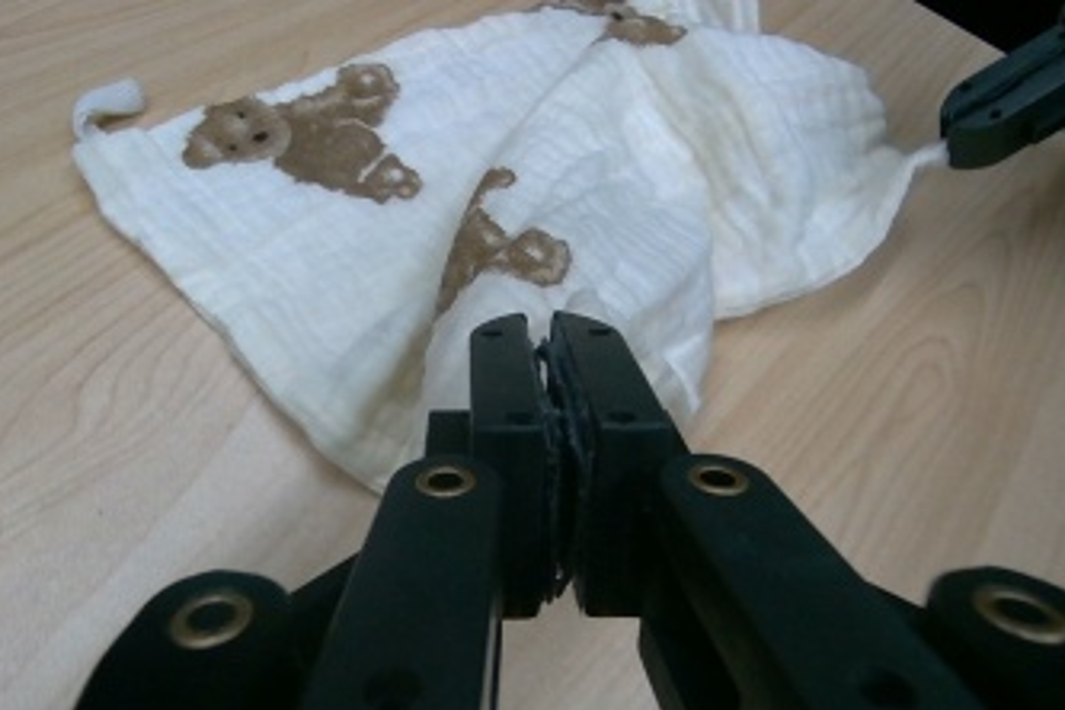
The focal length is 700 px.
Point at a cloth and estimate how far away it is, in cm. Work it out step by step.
Location: (615, 161)
Edges: (188, 297), (940, 159)
Size in the image = sqrt((940 - 188)**2 + (297 - 159)**2) = 765 px
Real size ~ 24.3 cm
Depth = focal length * real size / size in the image = 700 * 24.3 / 765 = 22.2 cm
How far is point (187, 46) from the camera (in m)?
0.24
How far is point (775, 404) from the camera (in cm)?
20.9
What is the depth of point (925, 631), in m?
0.06
